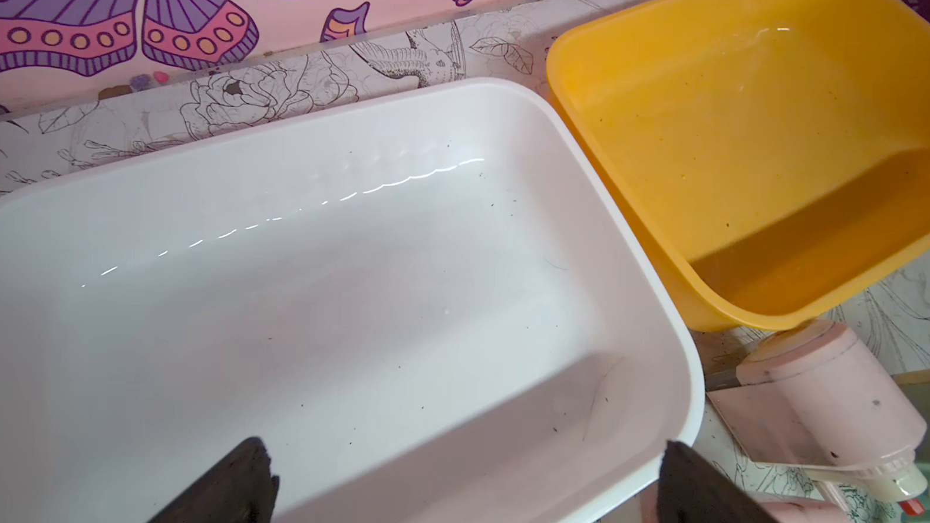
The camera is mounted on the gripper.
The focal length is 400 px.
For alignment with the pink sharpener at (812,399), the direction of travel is right.
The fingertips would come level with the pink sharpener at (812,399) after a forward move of three inches.
